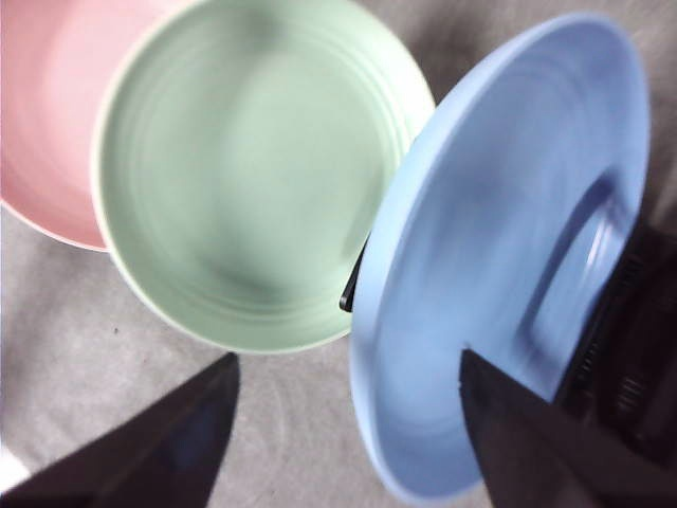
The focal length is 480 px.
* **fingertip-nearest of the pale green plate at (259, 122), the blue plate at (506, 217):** The blue plate
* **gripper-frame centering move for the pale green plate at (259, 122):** 1.9 inches left and 1.7 inches up
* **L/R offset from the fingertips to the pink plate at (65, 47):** 7.4 inches left
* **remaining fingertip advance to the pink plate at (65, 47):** 9.5 inches
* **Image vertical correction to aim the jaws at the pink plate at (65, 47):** Up
